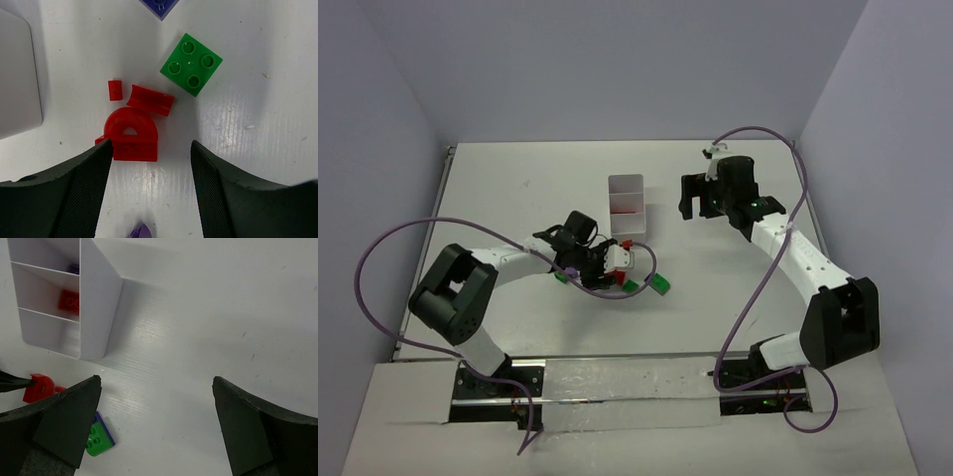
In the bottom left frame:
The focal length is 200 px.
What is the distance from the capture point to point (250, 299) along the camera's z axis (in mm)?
295

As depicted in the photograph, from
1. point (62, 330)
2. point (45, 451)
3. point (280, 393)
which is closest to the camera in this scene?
point (45, 451)

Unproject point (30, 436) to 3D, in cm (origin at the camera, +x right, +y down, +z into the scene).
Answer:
(-4.9, 3.0, 7.2)

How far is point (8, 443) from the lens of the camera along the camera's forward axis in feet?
0.202

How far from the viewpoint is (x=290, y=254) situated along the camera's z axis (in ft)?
0.943

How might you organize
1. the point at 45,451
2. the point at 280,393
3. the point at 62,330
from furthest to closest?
1. the point at 62,330
2. the point at 280,393
3. the point at 45,451

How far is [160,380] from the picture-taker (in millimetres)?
313

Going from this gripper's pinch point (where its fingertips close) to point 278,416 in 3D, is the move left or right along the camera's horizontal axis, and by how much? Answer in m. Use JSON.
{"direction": "right", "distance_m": 0.048}

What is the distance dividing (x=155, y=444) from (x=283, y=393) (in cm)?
20.9

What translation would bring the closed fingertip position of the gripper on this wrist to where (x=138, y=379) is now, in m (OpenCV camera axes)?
(-0.034, 0.021, 0.169)

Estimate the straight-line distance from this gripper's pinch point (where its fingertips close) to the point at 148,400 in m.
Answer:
0.175

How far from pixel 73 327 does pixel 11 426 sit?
301 mm

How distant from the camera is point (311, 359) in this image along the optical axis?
11.02 inches

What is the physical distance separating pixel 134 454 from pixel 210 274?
1.029ft

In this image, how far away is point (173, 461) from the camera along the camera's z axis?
0.306 meters

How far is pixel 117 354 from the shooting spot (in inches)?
12.81

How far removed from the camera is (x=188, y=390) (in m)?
0.306

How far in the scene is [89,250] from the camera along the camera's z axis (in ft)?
0.712

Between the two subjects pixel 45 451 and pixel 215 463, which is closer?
pixel 45 451

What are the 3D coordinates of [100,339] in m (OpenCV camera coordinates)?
(-0.095, -0.025, 0.299)

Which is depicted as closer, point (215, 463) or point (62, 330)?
point (215, 463)

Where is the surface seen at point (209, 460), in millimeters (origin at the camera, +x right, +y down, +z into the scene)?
(71, 162, 298)

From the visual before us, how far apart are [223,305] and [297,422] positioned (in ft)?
0.869

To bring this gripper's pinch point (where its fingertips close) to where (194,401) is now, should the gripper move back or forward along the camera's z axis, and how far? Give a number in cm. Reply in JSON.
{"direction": "forward", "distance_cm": 15.5}

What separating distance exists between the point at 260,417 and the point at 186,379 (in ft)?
0.760

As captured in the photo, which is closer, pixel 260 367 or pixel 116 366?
pixel 260 367

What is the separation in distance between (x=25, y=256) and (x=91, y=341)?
0.430ft
